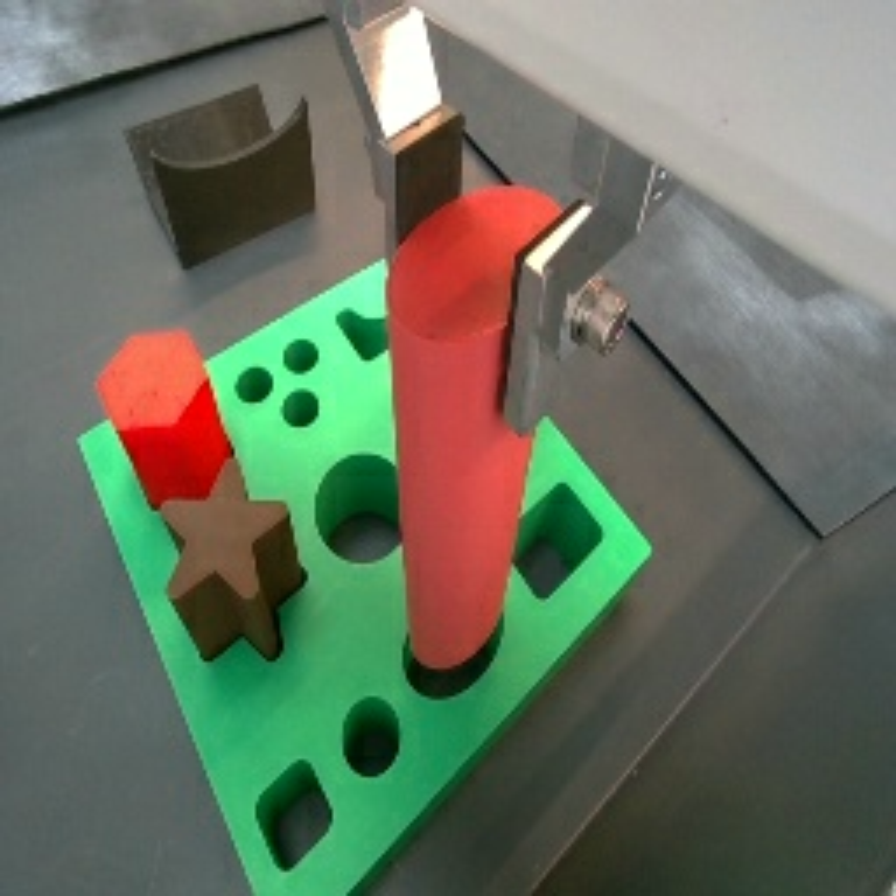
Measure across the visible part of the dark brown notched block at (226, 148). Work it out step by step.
Physical size ≈ 11.2 cm
Opposite edges: (207, 101), (259, 231)
Size in the image = √((259 - 207)² + (231 - 101)²) = 140 px
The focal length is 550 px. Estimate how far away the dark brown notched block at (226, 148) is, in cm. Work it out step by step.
Distance = focal length × physical size / size in the image = 550 × 11.2 / 140 = 44.0 cm
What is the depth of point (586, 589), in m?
0.288
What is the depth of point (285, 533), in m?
0.242
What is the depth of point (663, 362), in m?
0.436
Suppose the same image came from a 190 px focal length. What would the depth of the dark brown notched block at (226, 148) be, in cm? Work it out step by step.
Distance = focal length × physical size / size in the image = 190 × 11.2 / 140 = 15.2 cm
